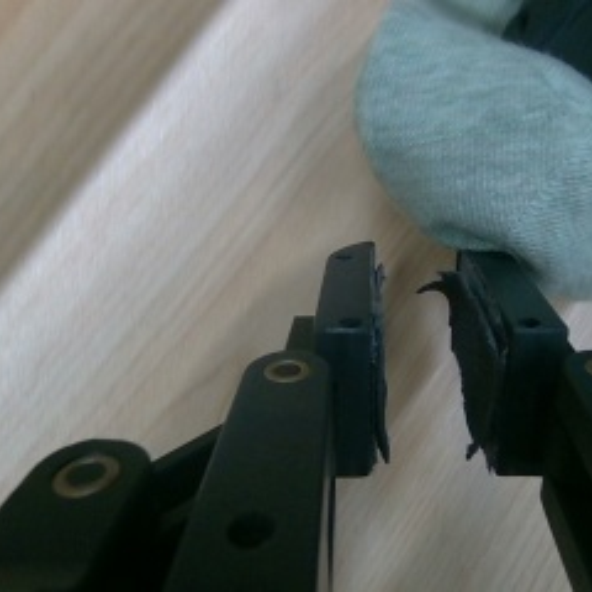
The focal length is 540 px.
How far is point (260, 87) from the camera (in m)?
0.12
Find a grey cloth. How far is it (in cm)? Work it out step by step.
Location: (531, 168)
Edges: (471, 248), (588, 83)
Size in pixels = sqrt((588 - 471)^2 + (248 - 83)^2) = 202 px
Real size ≈ 3.1 cm
Distance = focal length * real size / size in pixels = 540 * 3.1 / 202 = 8.3 cm
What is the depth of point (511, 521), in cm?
12.0
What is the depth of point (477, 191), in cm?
8.3
